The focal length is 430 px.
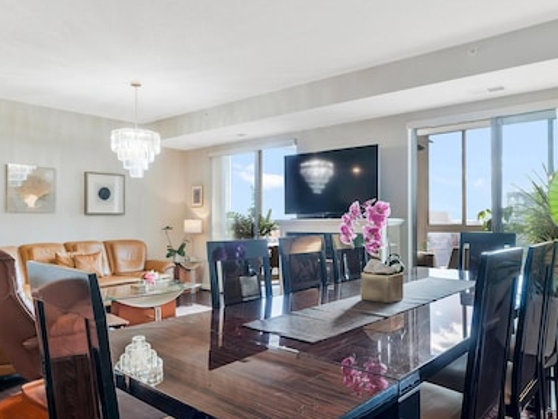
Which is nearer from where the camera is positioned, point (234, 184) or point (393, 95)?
point (393, 95)

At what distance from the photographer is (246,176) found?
6819 millimetres

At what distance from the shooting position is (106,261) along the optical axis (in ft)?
19.2

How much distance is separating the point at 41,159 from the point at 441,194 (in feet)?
16.9

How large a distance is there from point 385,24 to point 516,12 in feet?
2.95

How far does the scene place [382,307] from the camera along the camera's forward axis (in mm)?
2011

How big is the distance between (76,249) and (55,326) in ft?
16.5

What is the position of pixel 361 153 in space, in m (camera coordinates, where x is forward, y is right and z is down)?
(5.14, 0.97, -0.66)

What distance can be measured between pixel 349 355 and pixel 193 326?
0.67 metres

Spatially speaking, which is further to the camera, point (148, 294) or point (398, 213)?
point (398, 213)

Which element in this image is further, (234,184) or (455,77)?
(234,184)

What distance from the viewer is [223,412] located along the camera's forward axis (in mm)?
957

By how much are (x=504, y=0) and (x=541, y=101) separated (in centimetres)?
147

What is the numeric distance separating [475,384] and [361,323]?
490 mm

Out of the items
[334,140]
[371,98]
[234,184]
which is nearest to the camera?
[371,98]

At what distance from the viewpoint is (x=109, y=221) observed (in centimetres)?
639

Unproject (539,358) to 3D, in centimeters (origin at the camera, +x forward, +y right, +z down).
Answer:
(193, 115, 66)

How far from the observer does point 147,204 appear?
687cm

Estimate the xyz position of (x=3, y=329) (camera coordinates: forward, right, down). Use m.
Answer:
(2.49, -1.61, 0.70)

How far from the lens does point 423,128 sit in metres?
4.86

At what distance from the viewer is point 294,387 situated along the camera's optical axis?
1.10 meters

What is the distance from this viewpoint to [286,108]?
4942mm

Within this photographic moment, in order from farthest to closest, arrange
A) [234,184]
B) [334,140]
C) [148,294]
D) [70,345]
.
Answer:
[234,184] → [334,140] → [148,294] → [70,345]
